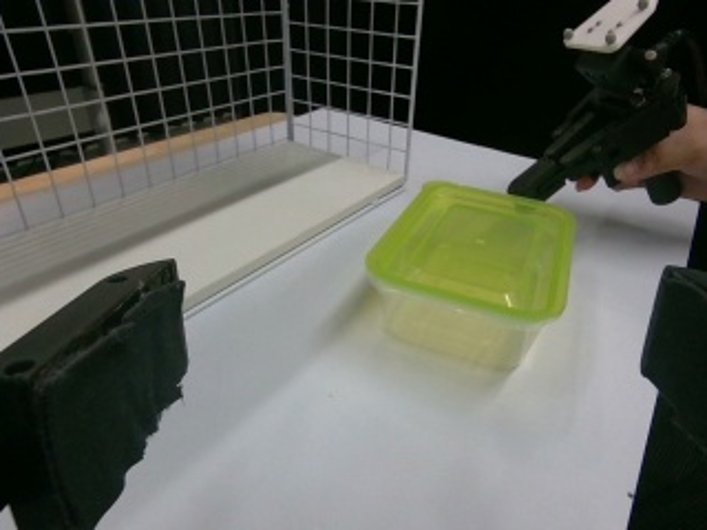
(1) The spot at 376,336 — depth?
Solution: 294 mm
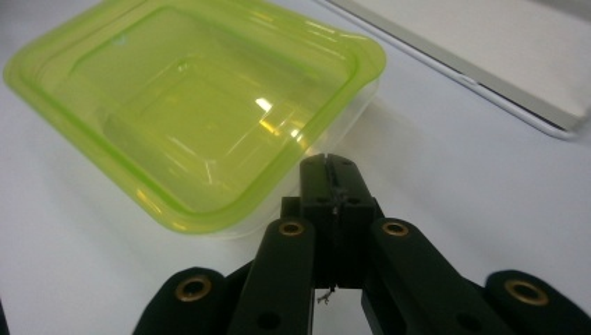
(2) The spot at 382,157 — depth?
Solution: 159 mm
